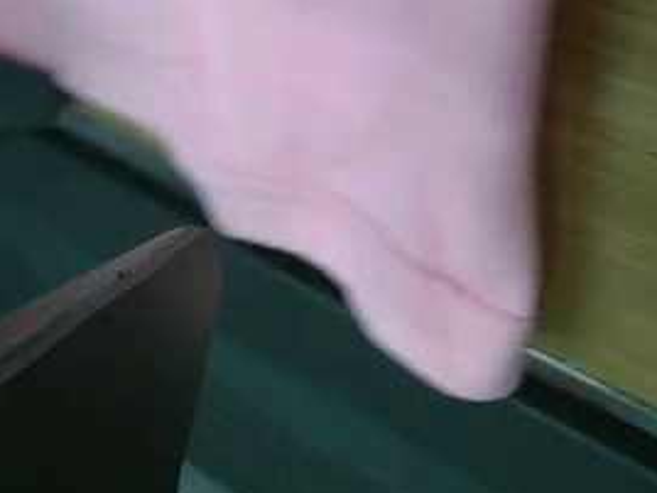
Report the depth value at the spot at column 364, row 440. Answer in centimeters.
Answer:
~30.2 centimeters.
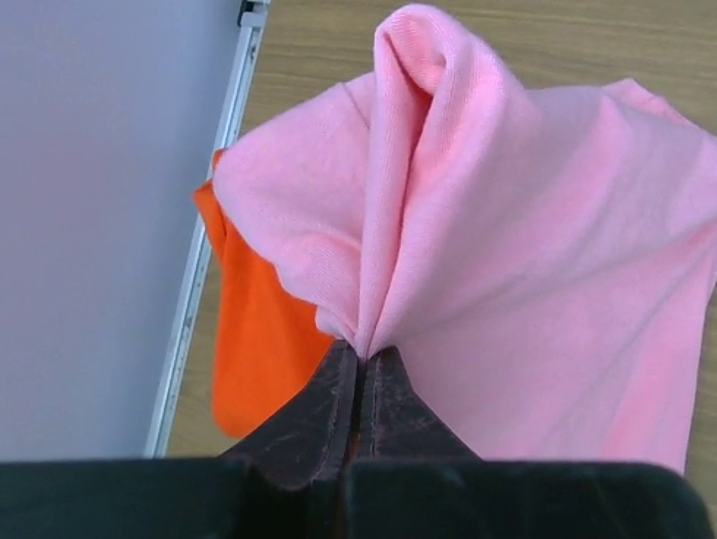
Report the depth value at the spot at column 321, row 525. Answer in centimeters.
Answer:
~5.1 centimeters.
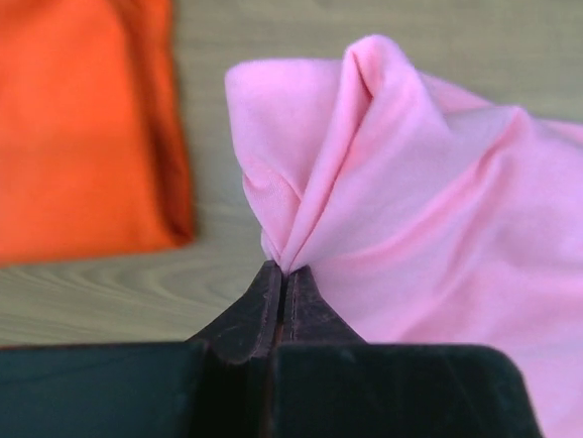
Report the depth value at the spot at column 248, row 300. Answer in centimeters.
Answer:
~10.3 centimeters.
